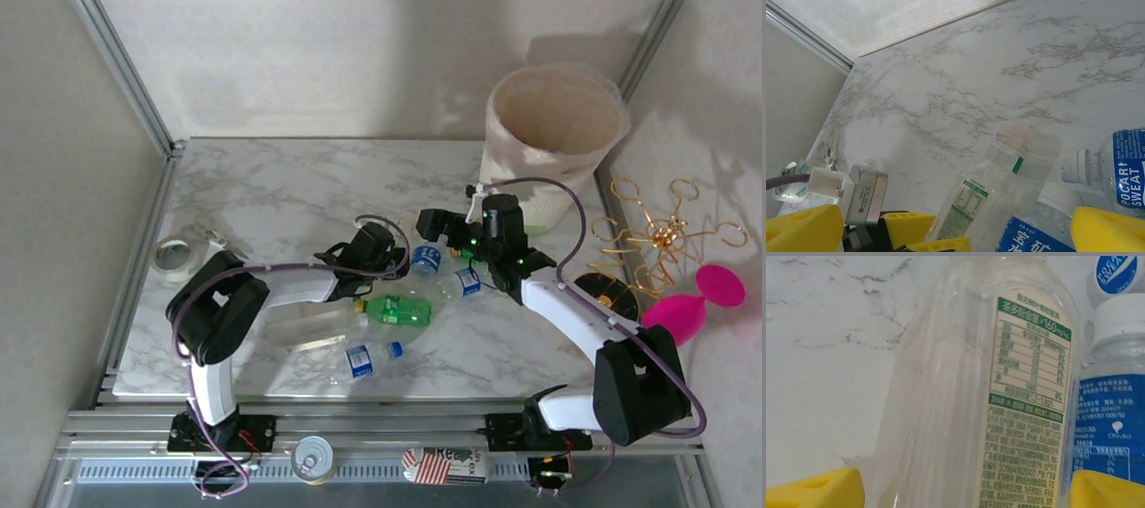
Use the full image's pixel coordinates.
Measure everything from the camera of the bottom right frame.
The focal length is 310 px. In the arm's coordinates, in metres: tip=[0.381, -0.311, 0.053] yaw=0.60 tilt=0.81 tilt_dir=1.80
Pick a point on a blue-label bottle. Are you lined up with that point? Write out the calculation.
Blue-label bottle: at (1142, 429)
Going straight down, the gripper lands at: (966, 485)
Offset right in the image ≈ 0.058 m
Offset up in the image ≈ 0.019 m
Image right, in the arm's axes = (cos(yaw), sin(yaw)) = (cos(0.60), sin(0.60)) = (0.825, 0.565)
Image up, in the arm's axes = (-sin(yaw), cos(yaw)) = (-0.565, 0.825)
Move = offset right × image right + offset up × image up = 0.058 × (0.825, 0.565) + 0.019 × (-0.565, 0.825) = (0.037, 0.048) m
Target = tip + move = (0.381, -0.311) + (0.037, 0.048) = (0.418, -0.263) m
Distance to move = √(0.037² + 0.048²) = 0.061 m
Lined up (within 0.02 m)? 0.061 ≥ 0.02, so no
